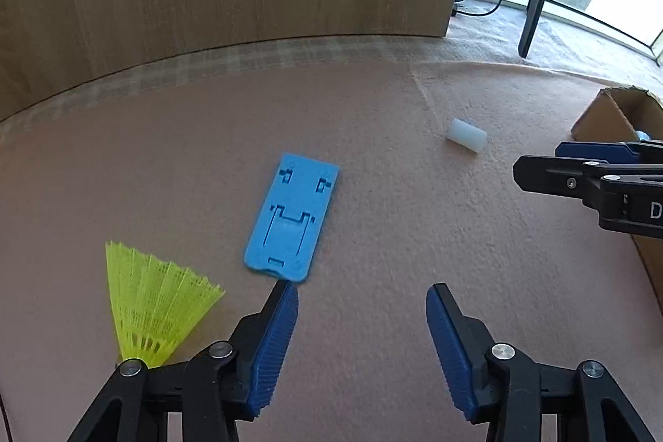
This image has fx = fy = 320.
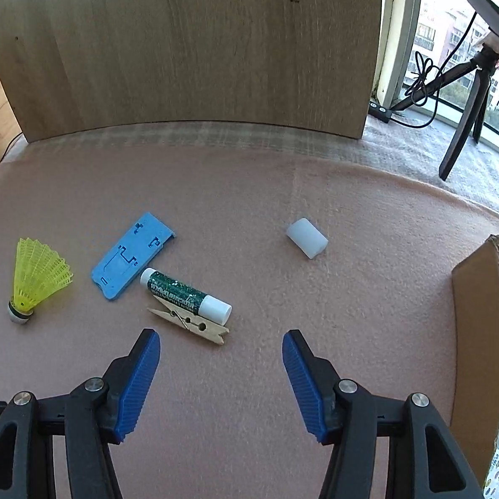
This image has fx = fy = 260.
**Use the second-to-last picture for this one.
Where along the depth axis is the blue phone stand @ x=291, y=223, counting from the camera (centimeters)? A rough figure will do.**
18

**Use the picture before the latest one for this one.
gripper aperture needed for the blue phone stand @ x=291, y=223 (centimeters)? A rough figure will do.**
4

